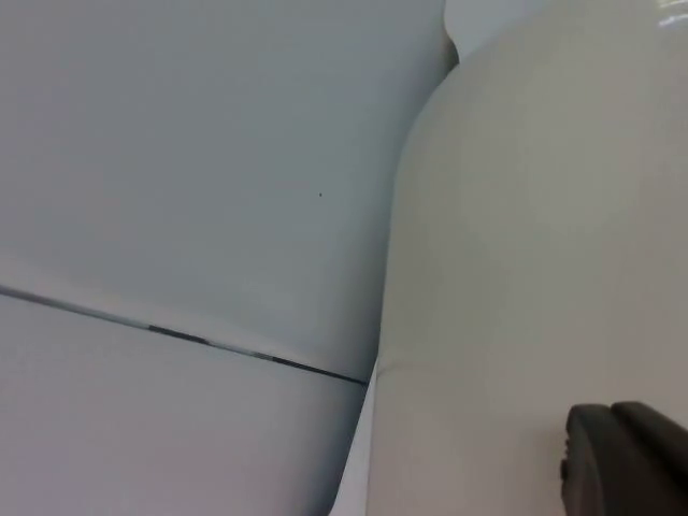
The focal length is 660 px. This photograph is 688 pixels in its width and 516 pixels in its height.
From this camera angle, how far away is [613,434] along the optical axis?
0.126 m

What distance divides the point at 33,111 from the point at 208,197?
104 millimetres

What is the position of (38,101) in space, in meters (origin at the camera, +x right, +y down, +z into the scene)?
(-0.122, -0.066, 0.262)

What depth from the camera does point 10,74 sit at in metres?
0.250

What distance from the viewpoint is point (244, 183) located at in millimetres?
372

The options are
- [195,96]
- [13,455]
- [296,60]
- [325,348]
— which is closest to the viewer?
[13,455]

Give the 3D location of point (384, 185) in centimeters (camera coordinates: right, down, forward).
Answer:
(2.8, -6.5, 50.9)

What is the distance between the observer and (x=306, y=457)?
18.95 inches

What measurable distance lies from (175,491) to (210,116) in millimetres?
206

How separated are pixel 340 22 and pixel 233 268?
6.92 inches

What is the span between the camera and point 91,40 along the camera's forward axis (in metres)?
0.277

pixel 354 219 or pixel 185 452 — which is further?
pixel 354 219

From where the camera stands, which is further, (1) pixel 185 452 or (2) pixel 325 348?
(2) pixel 325 348

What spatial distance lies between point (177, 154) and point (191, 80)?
0.122ft

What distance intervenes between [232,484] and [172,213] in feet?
0.601

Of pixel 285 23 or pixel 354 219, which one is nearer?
pixel 285 23

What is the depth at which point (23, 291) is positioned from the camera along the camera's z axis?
270mm

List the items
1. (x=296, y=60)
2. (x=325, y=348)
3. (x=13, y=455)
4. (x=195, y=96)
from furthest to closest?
1. (x=325, y=348)
2. (x=296, y=60)
3. (x=195, y=96)
4. (x=13, y=455)

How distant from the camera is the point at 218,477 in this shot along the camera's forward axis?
0.401 m

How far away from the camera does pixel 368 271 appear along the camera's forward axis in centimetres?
51.0

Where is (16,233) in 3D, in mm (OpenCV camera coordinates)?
(-131, -14, 263)

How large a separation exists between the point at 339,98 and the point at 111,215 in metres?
0.193

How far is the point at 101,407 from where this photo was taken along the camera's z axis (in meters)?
0.315
